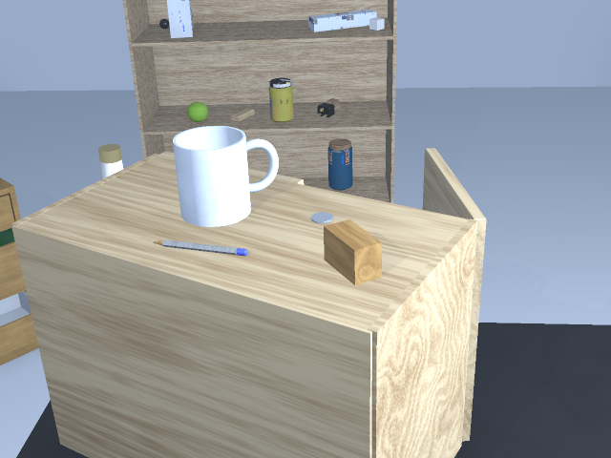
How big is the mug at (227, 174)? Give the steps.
Actual size ≈ 11.2 cm
Endpoints: (178, 180), (277, 168)
Size in the image = √((277 - 178)² + (180 - 168)²) = 100 px
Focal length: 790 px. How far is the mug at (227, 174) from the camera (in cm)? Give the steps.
Depth = focal length · actual size / size in the image = 790 · 11.2 / 100 = 88.5 cm
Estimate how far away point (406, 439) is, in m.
0.770
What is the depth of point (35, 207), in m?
3.828
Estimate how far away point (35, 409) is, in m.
2.451
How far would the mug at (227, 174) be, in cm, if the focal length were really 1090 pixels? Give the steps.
Depth = focal length · actual size / size in the image = 1090 · 11.2 / 100 = 122.1 cm
